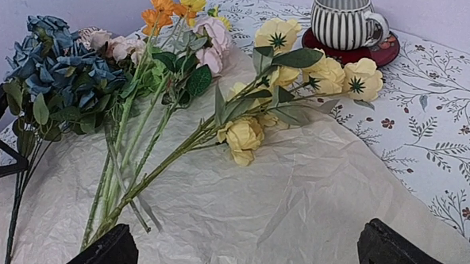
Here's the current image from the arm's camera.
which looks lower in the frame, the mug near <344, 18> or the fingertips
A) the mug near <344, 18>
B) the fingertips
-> B
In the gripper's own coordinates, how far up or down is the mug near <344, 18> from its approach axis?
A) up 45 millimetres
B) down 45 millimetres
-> A
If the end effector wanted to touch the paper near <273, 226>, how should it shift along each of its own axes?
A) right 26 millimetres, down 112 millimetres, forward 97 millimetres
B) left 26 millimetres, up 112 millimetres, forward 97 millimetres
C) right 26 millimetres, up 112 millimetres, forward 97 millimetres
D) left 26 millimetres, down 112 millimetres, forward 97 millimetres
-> A
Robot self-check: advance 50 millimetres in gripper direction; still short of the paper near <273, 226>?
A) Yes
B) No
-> A
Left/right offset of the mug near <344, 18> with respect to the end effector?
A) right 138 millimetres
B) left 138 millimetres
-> A
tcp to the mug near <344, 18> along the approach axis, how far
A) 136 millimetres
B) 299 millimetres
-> B
